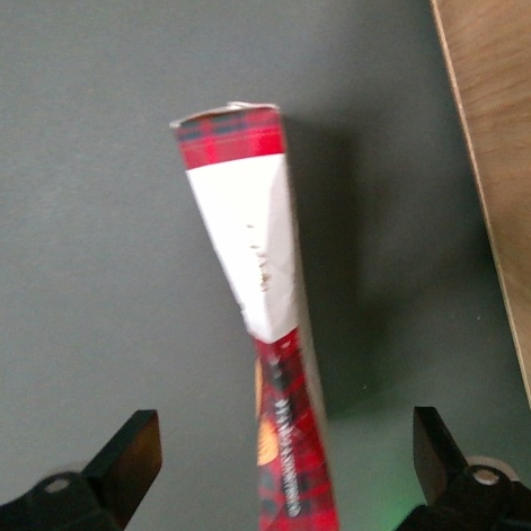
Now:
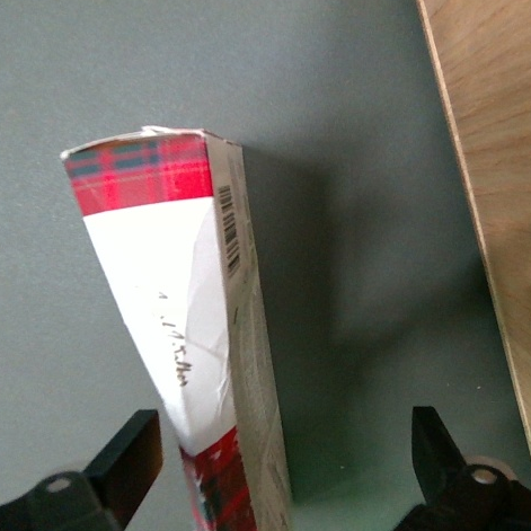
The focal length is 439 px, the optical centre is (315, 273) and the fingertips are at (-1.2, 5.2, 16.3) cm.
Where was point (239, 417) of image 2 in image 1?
[299, 320]
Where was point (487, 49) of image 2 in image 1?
[484, 36]
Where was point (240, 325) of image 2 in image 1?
[295, 255]
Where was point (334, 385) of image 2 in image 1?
[356, 323]
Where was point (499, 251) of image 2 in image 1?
[502, 222]
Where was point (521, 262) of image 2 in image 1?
[521, 233]
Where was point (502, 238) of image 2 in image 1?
[504, 208]
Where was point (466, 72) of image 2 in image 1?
[467, 53]
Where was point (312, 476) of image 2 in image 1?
[341, 394]
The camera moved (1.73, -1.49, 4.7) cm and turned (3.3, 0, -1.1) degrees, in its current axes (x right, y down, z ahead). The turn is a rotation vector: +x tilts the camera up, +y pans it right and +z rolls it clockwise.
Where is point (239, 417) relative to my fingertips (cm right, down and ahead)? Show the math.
Same point in image 1: (299, 320)
Lens distortion: small
Corrected for the turn = (299, 320) rotated by (-3.3, 0, 1.1) degrees = (298, 345)
Shift in y = 345 - 417 = -72 px
Pixels from centre = 345 - 273 = 72 px
Depth = (focal length * move down - pixels from centre * move ahead) / shift = (439 * (-1.49) - 72 * 4.7) / (-72) = (-654.11 - 338.4) / (-72) = -992.51 / (-72) = 13.8 cm
Right of the camera = (x - centre x) * depth / focal length = (239 - 315) * 13.8 / 439 = -2.4 cm
Down from the camera = (y - centre y) * depth / focal length = (417 - 273) * 13.8 / 439 = 4.5 cm
From the fingertips = (right, down, depth) - fingertips = (-2.4, 4.5, 13.8) - (-1.2, 5.2, 16.3) = (-1.2, -0.7, -2.5) cm
Would closing now pinch that exact spot? maybe
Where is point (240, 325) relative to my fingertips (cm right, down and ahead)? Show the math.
Same point in image 1: (295, 255)
Lens distortion: small
Corrected for the turn = (295, 255) rotated by (-3.3, 0, 1.1) degrees = (295, 280)
Shift in x = 295 - 240 = 55 px
Pixels from centre = 295 - 315 = -20 px
Depth = (focal length * move right - pixels from centre * move ahead) / shift = (439 * 1.73 - (-20) * 4.7) / 55 = (759.47 - (-94)) / 55 = 853.47 / 55 = 15.5 cm
Right of the camera = (x - centre x) * depth / focal length = (240 - 315) * 15.5 / 439 = -2.6 cm
Down from the camera = (y - centre y) * depth / focal length = (325 - 273) * 15.5 / 439 = 1.8 cm
From the fingertips = (right, down, depth) - fingertips = (-2.6, 1.8, 15.5) - (-1.2, 5.2, 16.3) = (-1.4, -3.4, -0.8) cm
Would closing now pinch that exact spot? no
